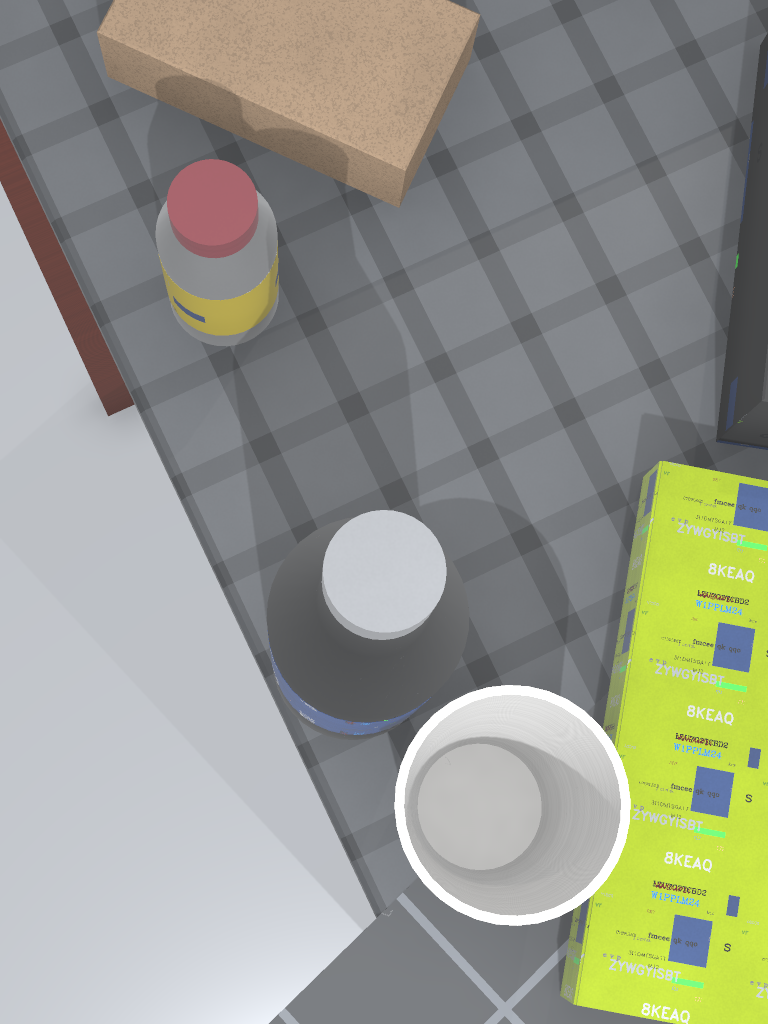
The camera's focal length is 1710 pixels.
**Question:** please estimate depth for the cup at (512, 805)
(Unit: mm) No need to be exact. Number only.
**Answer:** 631

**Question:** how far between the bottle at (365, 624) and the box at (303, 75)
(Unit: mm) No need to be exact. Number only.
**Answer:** 297

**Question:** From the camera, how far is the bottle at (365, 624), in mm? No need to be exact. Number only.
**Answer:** 412

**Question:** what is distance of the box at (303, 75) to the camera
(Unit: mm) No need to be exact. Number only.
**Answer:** 638

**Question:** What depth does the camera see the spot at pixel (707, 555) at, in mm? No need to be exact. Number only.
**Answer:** 623

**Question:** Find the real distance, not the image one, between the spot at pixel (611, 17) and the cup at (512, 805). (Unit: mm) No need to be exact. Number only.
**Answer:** 318

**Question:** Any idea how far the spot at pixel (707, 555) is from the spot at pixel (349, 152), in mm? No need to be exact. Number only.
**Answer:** 200

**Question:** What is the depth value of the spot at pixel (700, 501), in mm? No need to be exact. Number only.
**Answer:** 626

